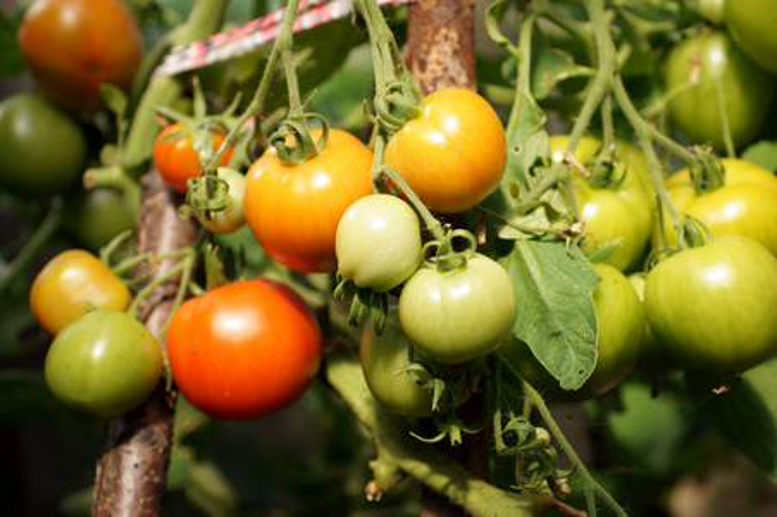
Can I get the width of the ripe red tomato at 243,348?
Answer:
6.2 cm
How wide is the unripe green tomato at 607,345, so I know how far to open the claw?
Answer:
5.6 cm
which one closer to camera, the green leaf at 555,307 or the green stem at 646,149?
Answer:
the green leaf
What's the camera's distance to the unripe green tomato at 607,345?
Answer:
43.3 cm
